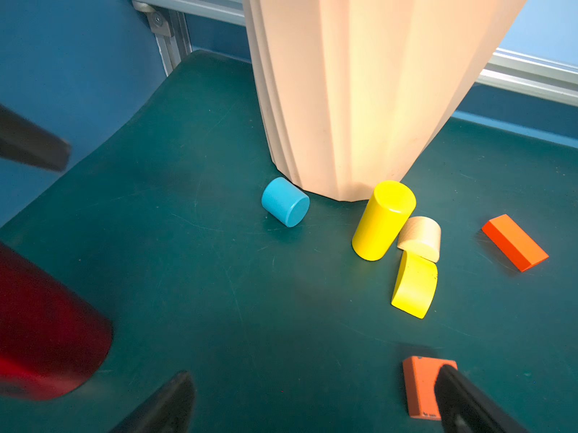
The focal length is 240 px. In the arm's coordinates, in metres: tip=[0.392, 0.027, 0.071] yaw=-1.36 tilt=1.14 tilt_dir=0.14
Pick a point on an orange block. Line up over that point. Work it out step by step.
Orange block: at (419, 386)
Where the gripper would land: (298, 394)
Offset right in the picture ≈ 0.068 m
Offset up in the picture ≈ 0.002 m
Picture right, in the arm's axes = (cos(yaw), sin(yaw)) = (cos(-1.36), sin(-1.36)) = (0.209, -0.978)
Picture up, in the arm's axes = (-sin(yaw), cos(yaw)) = (0.978, 0.209)
Move = offset right × picture right + offset up × picture up = 0.068 × (0.209, -0.978) + 0.002 × (0.978, 0.209) = (0.016, -0.066) m
Target = tip + move = (0.392, 0.027) + (0.016, -0.066) = (0.408, -0.039) m
Length of the move = √(0.016² + (-0.066)²) = 0.068 m
Already lined up (within 0.02 m)? 0.068 ≥ 0.02, so no
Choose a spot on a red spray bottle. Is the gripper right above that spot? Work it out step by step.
Red spray bottle: at (27, 322)
Where the gripper would land: (298, 394)
Offset right in the picture ≈ -0.112 m
Offset up in the picture ≈ 0.014 m
Picture right, in the arm's axes = (cos(yaw), sin(yaw)) = (cos(-1.36), sin(-1.36)) = (0.209, -0.978)
Picture up, in the arm's axes = (-sin(yaw), cos(yaw)) = (0.978, 0.209)
Move = offset right × picture right + offset up × picture up = -0.112 × (0.209, -0.978) + 0.014 × (0.978, 0.209) = (-0.010, 0.112) m
Target = tip + move = (0.392, 0.027) + (-0.010, 0.112) = (0.382, 0.139) m
Length of the move = √((-0.010)² + 0.112²) = 0.112 m
Lined up (within 0.02 m)? 0.112 ≥ 0.02, so no
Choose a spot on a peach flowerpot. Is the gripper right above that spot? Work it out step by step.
Peach flowerpot: at (365, 94)
Where the gripper would land: (298, 394)
Offset right in the picture ≈ 0.024 m
Offset up in the picture ≈ 0.126 m
Picture right, in the arm's axes = (cos(yaw), sin(yaw)) = (cos(-1.36), sin(-1.36)) = (0.209, -0.978)
Picture up, in the arm's axes = (-sin(yaw), cos(yaw)) = (0.978, 0.209)
Move = offset right × picture right + offset up × picture up = 0.024 × (0.209, -0.978) + 0.126 × (0.978, 0.209) = (0.128, 0.003) m
Target = tip + move = (0.392, 0.027) + (0.128, 0.003) = (0.520, 0.030) m
Length of the move = √(0.128² + 0.003²) = 0.128 m
Lined up (within 0.02 m)? 0.128 ≥ 0.02, so no
